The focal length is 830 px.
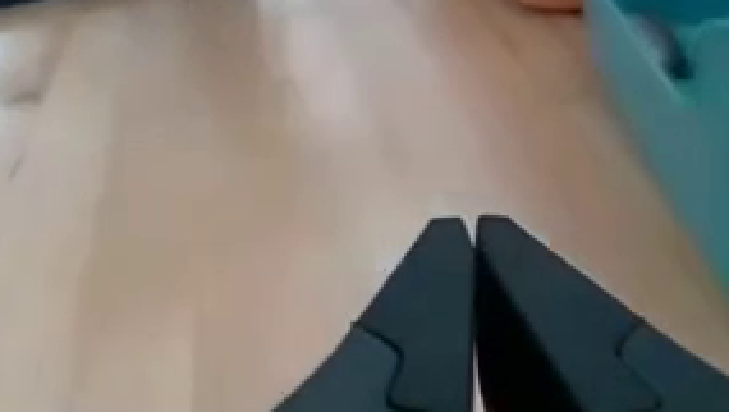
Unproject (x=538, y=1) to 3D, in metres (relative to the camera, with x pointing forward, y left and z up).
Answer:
(0.504, -0.107, 0.126)

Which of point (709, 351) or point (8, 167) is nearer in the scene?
point (709, 351)

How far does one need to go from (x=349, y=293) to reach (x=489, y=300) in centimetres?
24.6

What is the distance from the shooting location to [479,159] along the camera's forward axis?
0.39 meters

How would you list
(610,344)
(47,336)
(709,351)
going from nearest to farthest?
(610,344)
(709,351)
(47,336)

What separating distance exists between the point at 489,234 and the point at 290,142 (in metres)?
0.34

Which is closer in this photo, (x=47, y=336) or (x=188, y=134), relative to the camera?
(x=47, y=336)

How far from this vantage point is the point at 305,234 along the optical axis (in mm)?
367

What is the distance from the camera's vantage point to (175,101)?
499mm

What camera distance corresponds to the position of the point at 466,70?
1.535 feet

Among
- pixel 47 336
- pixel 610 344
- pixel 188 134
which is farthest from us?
pixel 188 134

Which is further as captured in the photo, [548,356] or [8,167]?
[8,167]

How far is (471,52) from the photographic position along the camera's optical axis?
1.592 ft

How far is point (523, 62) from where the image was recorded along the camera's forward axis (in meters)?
0.47

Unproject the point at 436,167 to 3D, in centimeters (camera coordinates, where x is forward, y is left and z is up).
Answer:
(39.4, -3.4, 1.9)

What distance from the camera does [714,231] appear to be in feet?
0.93

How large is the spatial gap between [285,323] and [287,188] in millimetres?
94

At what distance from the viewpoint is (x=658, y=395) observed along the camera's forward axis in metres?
0.06

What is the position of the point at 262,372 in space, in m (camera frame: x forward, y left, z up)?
(0.305, 0.036, -0.058)

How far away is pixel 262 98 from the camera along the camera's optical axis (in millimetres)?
483

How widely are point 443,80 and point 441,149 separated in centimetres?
7.2

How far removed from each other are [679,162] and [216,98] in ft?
0.94

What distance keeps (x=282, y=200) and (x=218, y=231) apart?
0.108 ft
